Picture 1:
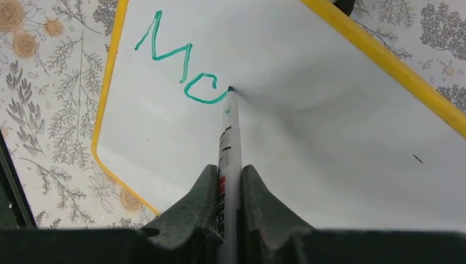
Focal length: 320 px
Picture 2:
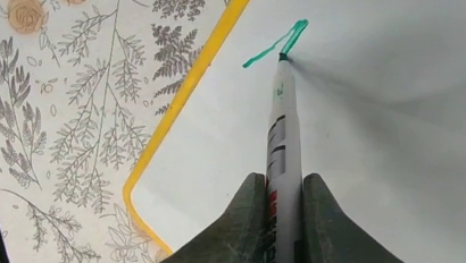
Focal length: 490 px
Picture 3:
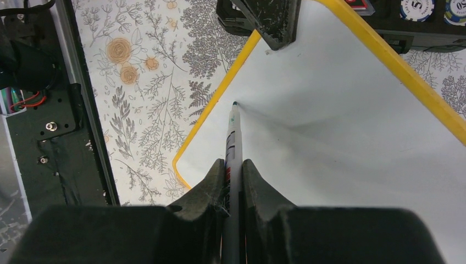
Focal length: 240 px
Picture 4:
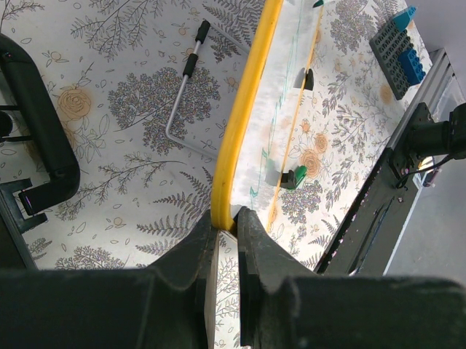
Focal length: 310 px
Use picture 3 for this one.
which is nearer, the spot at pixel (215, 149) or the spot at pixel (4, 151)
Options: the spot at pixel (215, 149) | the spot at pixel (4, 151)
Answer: the spot at pixel (215, 149)
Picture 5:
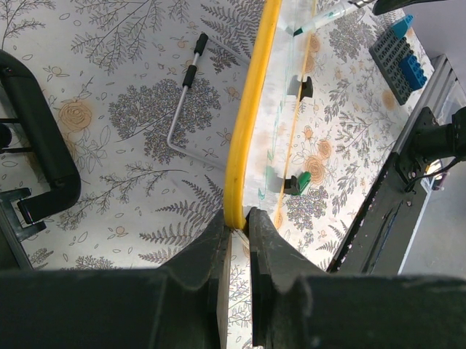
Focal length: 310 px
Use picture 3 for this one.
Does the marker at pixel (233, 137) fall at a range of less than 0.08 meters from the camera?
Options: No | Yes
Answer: No
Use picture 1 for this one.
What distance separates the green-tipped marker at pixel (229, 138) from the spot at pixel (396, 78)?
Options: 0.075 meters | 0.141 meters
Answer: 0.075 meters
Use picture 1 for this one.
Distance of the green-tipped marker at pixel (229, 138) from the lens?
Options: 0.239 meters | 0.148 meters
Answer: 0.148 meters
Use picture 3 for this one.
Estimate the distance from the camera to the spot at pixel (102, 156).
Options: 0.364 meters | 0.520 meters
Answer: 0.364 meters
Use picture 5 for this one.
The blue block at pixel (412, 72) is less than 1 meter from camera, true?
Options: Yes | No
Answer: Yes
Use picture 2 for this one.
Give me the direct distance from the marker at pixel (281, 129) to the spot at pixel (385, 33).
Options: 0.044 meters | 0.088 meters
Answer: 0.044 meters
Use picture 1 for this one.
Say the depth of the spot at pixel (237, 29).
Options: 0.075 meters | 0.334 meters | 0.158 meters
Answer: 0.158 meters
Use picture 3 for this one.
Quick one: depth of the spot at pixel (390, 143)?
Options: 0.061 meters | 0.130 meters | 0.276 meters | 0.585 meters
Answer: 0.130 meters
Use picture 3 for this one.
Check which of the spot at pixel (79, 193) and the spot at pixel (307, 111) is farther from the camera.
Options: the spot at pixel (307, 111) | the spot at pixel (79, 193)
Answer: the spot at pixel (79, 193)
